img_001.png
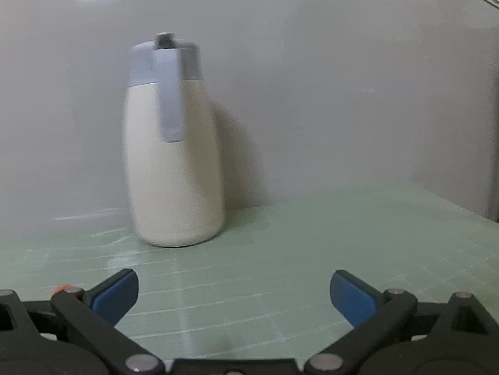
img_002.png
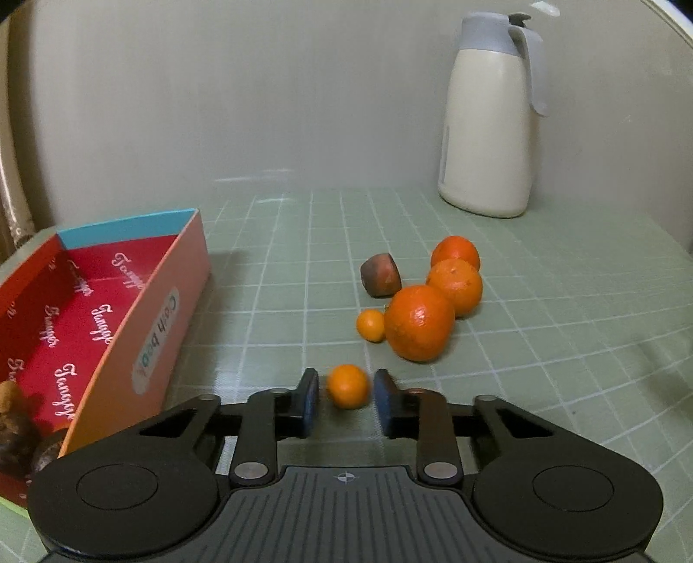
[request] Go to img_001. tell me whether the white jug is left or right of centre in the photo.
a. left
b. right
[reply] a. left
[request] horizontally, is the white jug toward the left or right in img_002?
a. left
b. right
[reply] b. right
